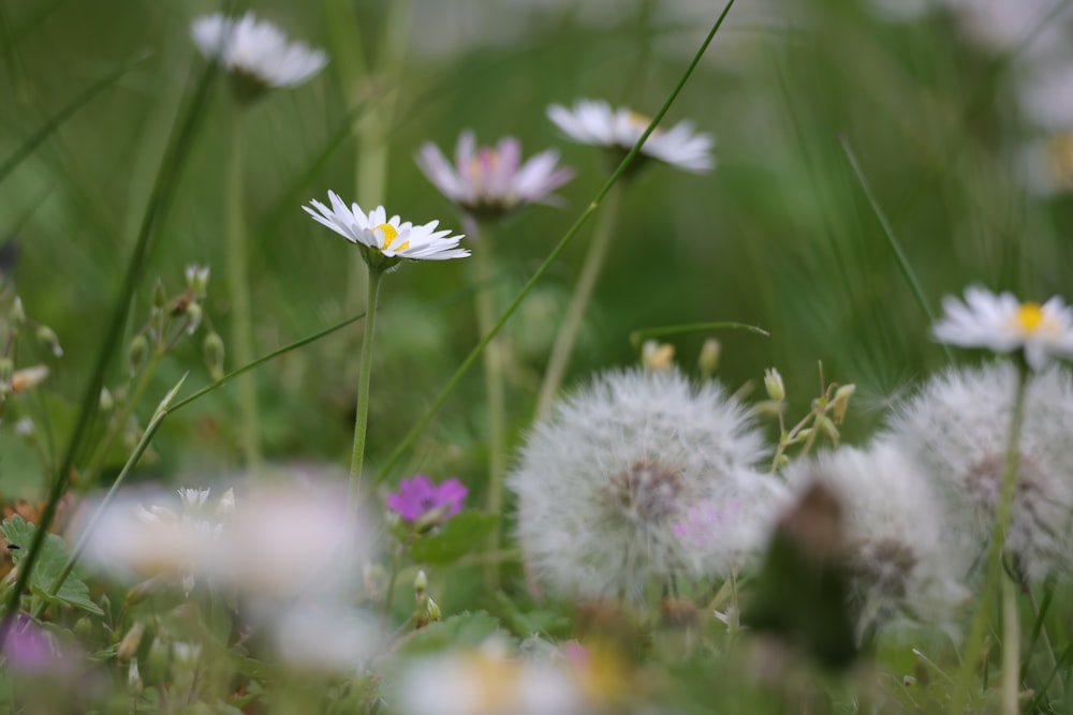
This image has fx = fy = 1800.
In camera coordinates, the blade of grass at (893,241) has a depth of 253 mm.
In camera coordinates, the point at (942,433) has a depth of 220 mm.
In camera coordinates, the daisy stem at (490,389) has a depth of 280 mm.
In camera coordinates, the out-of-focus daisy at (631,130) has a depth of 284 mm.
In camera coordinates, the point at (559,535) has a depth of 226 mm.
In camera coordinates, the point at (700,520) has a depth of 219 mm.
